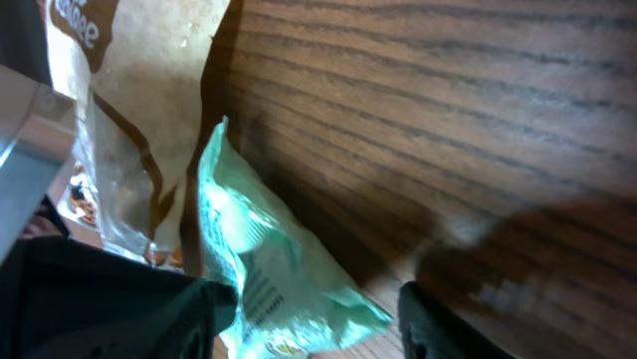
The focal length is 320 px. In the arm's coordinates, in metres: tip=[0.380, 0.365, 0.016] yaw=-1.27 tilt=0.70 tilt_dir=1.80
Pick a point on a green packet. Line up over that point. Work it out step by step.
Green packet: pixel (306, 313)
Going straight down, the gripper lands at: (315, 296)
Offset right in the picture ~ 0.002 m
Offset up in the picture ~ -0.001 m
Picture right, in the arm's axes = (cos(yaw), sin(yaw)) = (cos(-1.27), sin(-1.27)) = (0.296, -0.955)
Picture up, in the arm's axes = (-sin(yaw), cos(yaw)) = (0.955, 0.296)
Move = offset right * picture right + offset up * picture up = 0.002 * (0.296, -0.955) + (-0.001) * (0.955, 0.296) = (0.000, -0.002) m
New position = tip + move = (0.380, 0.365) + (0.000, -0.002) = (0.380, 0.363) m
Length of the move = sqrt(0.000**2 + (-0.002)**2) = 0.002 m
Lined up to begin with (within 0.02 m)? 0.002 < 0.02, so yes
